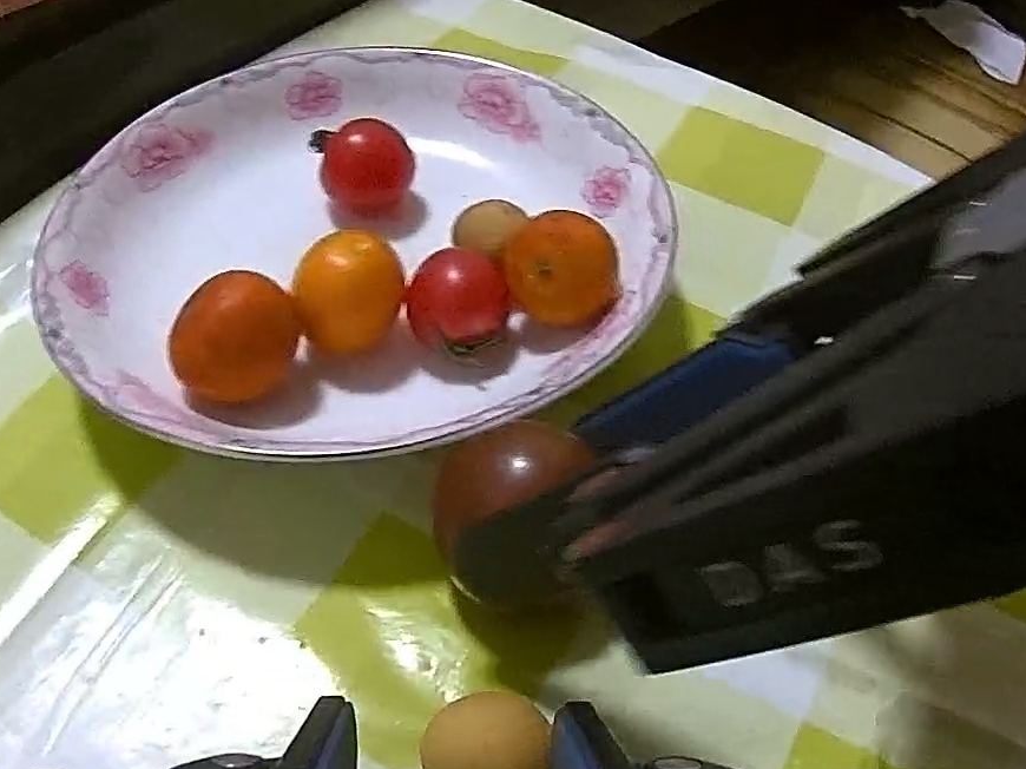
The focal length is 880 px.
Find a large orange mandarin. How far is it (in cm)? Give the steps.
Pixel: (238, 327)
Edge pixels: (213, 401), (256, 272)
Apparent span = sqrt((256 - 213)^2 + (401 - 272)^2) = 136 px
True span ≈ 3.3 cm
Depth = focal length * true span / apparent span = 880 * 3.3 / 136 = 21.4 cm
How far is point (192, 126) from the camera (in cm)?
26.4
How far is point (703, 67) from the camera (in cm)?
84.7
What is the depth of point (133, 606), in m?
0.20
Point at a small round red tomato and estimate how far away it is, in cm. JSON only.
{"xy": [369, 168], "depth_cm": 24.7}
